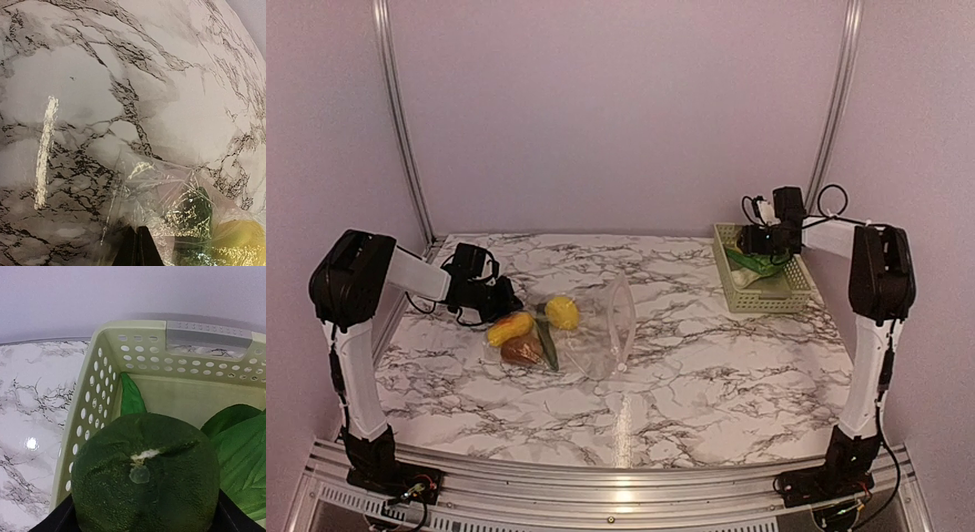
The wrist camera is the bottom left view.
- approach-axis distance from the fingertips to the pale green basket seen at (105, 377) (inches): 5
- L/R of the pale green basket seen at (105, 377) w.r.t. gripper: left
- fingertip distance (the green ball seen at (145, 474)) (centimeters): 4
